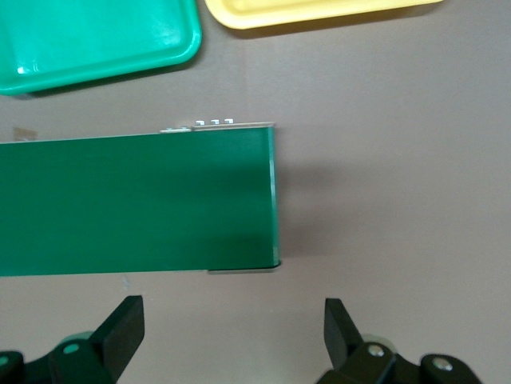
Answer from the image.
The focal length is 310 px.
Query: how far till the fingertips are even with the long dark green belt
Result: About 16.5 cm.
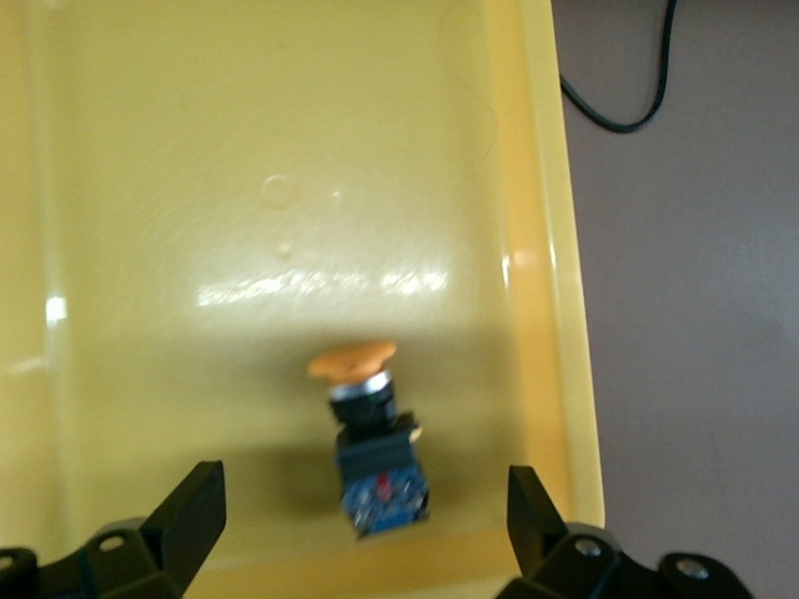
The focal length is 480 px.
Query: how far till the fingertips are even with the yellow tray at (250, 187)
Result: About 8.0 cm.
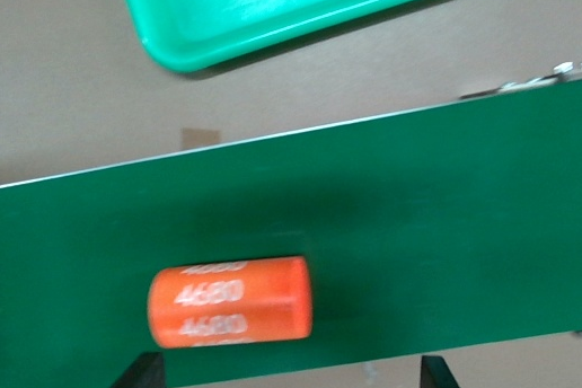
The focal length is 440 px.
Query: how far till the fingertips are even with the orange cylinder at (230, 299)
Result: About 6.2 cm.
